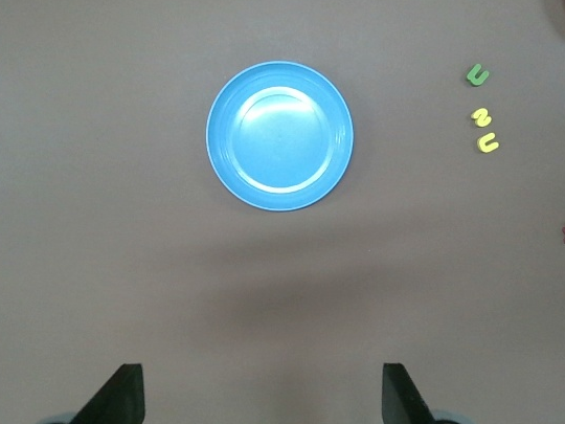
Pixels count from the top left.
the point at <427, 135> depth: 22.1 in.
blue plate pixel: <279, 137>
the point at <394, 166> camera depth: 22.5 in.
